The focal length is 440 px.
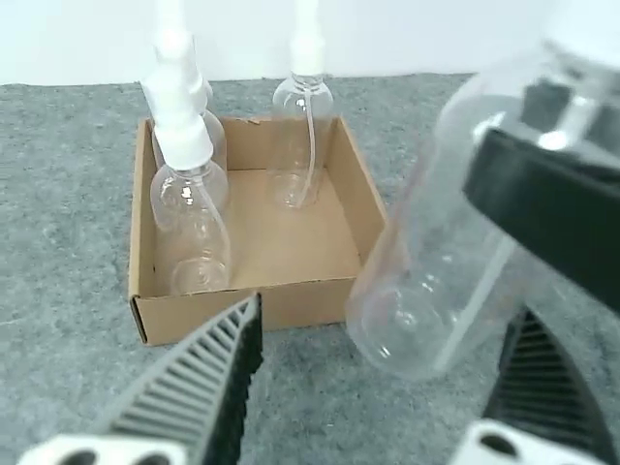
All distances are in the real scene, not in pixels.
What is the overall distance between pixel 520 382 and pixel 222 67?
20.52 inches

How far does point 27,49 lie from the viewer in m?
0.47

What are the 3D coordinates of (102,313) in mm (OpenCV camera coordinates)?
(-142, 53, 301)

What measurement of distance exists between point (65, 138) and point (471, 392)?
420mm

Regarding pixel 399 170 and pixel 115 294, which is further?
pixel 399 170

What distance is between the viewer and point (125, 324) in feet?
0.96

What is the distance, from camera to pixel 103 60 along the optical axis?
0.50 metres

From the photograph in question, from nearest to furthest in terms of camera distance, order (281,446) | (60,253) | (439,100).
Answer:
(281,446) < (60,253) < (439,100)

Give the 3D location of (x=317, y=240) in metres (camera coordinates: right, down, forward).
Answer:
(0.006, 0.004, 0.360)

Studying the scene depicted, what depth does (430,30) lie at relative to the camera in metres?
0.54

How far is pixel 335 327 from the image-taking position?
29.4 cm

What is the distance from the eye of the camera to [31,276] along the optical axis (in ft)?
1.04

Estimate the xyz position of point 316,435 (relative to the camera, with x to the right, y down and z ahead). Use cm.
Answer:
(0.4, 11.3, 24.9)

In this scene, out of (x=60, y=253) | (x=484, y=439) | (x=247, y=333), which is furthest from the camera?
(x=60, y=253)

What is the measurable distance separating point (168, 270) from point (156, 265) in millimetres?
11

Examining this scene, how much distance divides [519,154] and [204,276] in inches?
10.01

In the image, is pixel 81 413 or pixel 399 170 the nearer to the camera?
pixel 81 413

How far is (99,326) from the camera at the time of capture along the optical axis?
0.29m

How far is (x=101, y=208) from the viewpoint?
0.37 metres

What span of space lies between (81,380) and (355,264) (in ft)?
0.66

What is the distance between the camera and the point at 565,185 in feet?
0.22

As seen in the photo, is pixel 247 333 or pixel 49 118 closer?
pixel 247 333

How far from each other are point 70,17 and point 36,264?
0.28m
